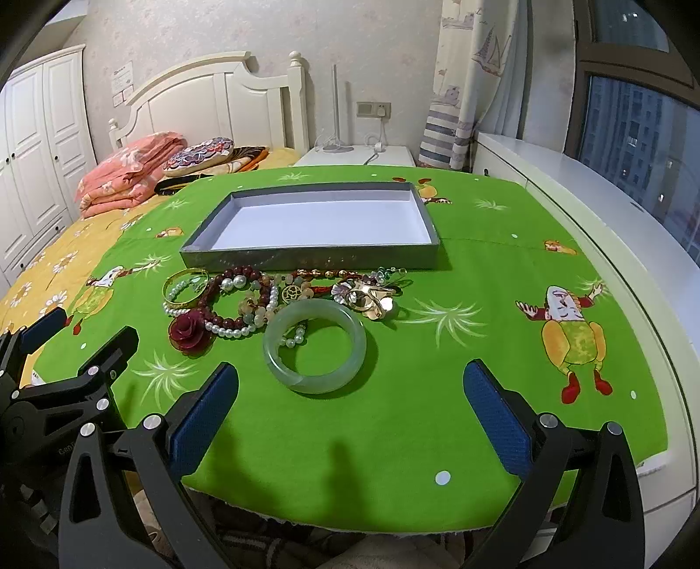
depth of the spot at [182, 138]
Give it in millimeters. Around 1243 mm
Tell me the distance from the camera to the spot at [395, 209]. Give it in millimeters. Around 378 mm
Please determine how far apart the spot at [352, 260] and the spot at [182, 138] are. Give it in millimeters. Around 1698 mm
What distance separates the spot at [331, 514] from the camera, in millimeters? Around 121 mm
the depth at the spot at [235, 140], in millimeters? Around 1289 mm
